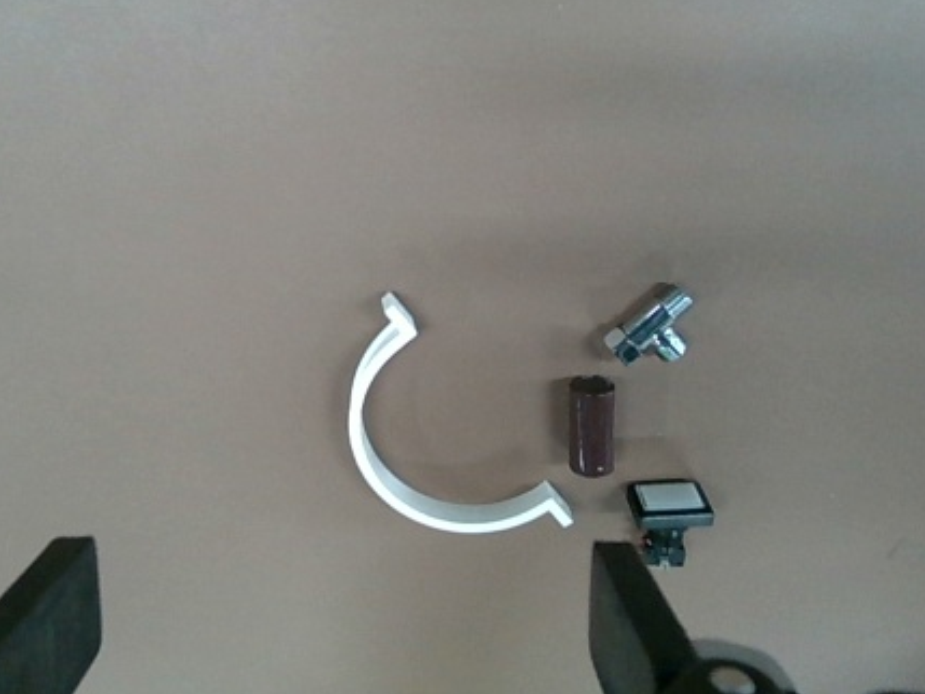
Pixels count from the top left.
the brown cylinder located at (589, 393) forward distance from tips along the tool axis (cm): 36.6
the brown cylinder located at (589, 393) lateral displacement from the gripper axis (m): right 0.132
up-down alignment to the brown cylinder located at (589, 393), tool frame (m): down 0.047
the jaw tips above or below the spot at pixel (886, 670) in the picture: above
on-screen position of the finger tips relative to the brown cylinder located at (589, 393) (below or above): below
